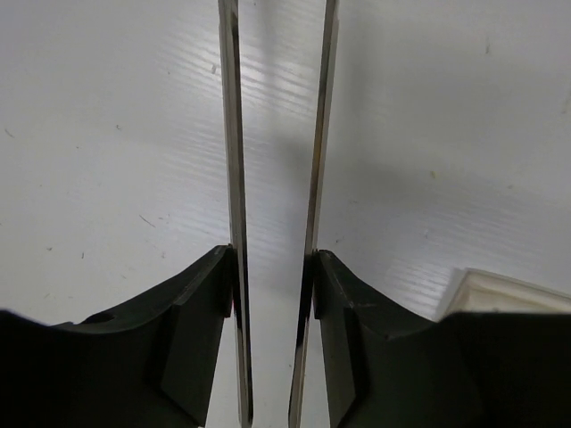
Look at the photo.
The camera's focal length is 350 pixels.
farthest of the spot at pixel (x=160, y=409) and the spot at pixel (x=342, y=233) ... spot at pixel (x=342, y=233)
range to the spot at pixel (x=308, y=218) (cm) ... 20.0
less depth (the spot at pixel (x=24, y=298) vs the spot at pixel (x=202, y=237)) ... spot at pixel (x=202, y=237)
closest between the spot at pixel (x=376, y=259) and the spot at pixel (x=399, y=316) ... spot at pixel (x=399, y=316)
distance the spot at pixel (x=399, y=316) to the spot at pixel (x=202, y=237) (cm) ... 15.5
